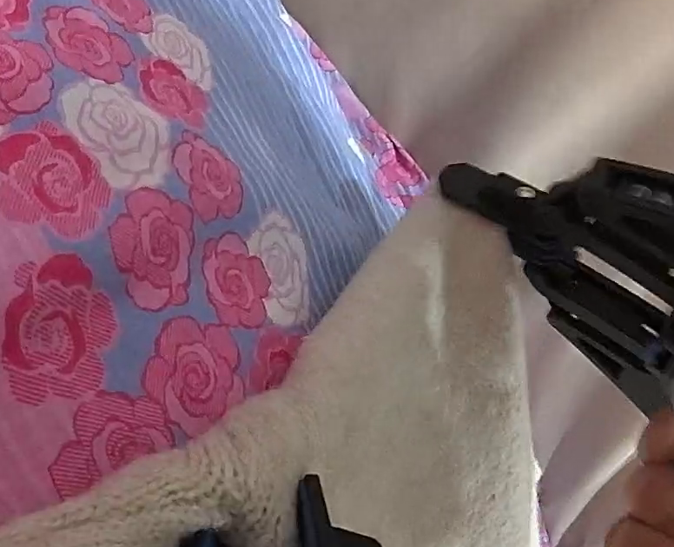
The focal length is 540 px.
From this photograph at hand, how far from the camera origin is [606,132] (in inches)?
12.51

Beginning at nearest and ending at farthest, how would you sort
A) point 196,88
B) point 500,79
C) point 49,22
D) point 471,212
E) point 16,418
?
1. point 16,418
2. point 49,22
3. point 196,88
4. point 471,212
5. point 500,79

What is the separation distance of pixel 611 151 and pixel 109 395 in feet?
1.116

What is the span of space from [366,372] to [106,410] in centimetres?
7.5

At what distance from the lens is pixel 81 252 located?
4.29 inches

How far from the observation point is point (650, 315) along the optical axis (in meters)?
0.169

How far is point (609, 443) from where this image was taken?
1.244ft

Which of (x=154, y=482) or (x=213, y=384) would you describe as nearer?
(x=154, y=482)

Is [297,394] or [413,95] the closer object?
[297,394]

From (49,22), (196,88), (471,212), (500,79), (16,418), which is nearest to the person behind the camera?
(16,418)

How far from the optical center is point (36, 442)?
0.273 ft

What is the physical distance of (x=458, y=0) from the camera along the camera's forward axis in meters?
0.319

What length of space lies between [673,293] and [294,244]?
0.430 ft

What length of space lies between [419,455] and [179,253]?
0.092 m

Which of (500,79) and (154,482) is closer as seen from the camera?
(154,482)

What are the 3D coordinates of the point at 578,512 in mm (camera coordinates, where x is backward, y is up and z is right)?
(-416, -203, 228)

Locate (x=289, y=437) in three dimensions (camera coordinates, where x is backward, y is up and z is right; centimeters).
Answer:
(-11.4, -3.6, -1.0)

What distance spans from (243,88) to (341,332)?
111mm

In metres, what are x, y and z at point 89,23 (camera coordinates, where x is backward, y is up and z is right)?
(-0.139, 0.080, -0.071)

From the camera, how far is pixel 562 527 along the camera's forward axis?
43.2cm

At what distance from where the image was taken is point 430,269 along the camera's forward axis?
197mm

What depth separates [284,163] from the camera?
0.208m

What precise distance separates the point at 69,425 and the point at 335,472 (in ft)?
0.208
